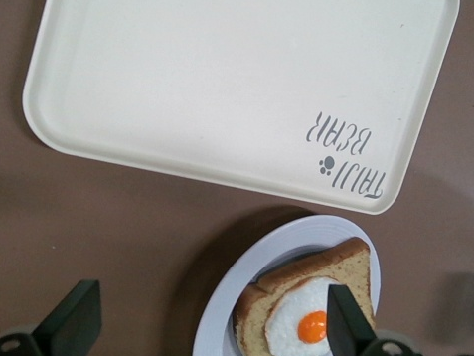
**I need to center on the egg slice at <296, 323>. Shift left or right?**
right

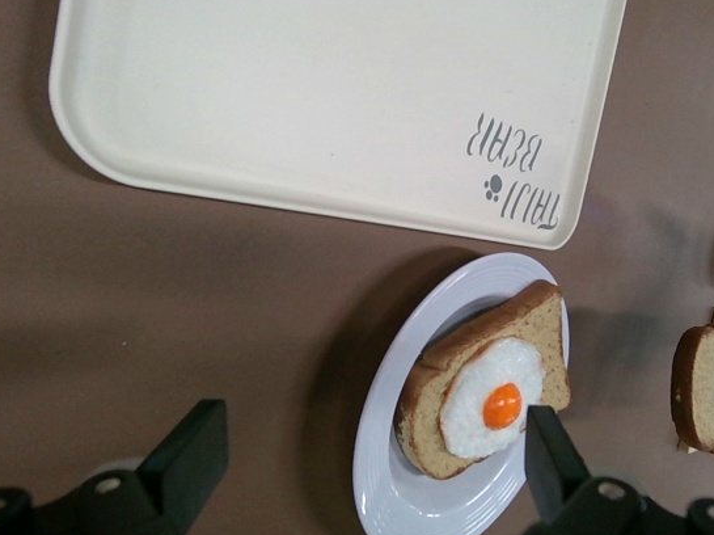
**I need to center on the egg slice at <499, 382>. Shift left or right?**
right

